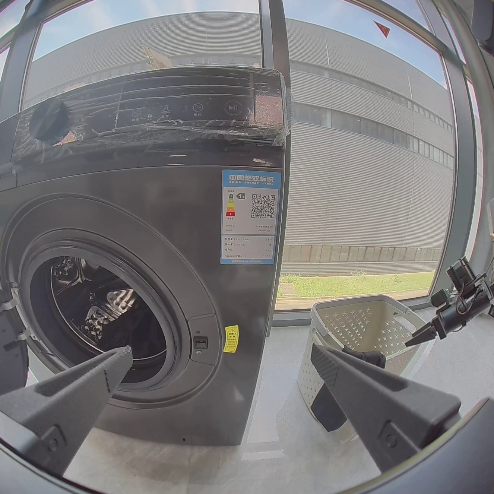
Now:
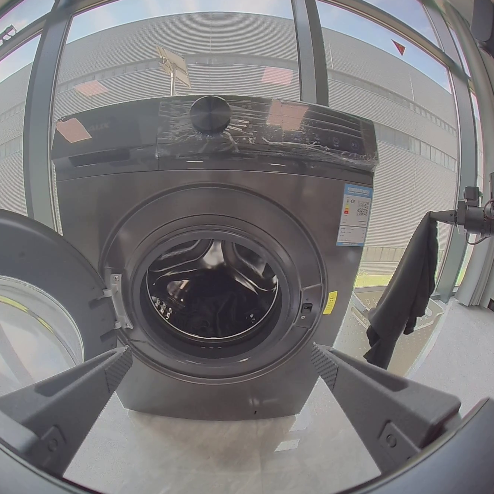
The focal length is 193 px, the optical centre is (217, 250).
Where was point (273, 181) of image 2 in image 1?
[113, 181]
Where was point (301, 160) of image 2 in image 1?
[145, 147]
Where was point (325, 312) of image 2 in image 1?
[227, 349]
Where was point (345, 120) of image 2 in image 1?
[221, 77]
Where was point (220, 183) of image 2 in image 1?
[62, 193]
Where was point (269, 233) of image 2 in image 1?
[125, 249]
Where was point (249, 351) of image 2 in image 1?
[145, 381]
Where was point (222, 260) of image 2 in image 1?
hidden
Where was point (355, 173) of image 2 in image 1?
[241, 151]
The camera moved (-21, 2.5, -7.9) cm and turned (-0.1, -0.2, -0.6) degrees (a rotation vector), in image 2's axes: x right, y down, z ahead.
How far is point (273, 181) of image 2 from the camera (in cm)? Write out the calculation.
Match in image 1: (113, 181)
Lens distortion: too large to triangulate
Depth by eye ≈ 28.6 cm
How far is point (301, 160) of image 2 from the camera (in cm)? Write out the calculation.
Match in image 1: (145, 147)
Lens distortion: too large to triangulate
Depth by eye ≈ 27.0 cm
